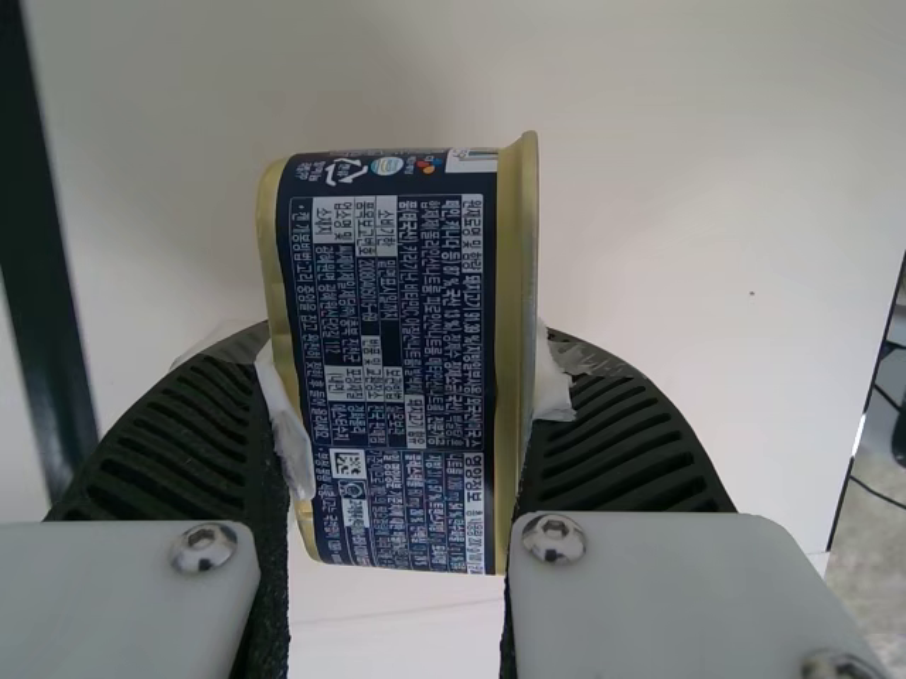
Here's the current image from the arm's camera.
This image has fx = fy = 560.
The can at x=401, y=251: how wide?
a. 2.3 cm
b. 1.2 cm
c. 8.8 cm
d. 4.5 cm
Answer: d
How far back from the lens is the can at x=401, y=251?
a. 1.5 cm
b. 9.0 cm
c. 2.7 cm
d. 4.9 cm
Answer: b
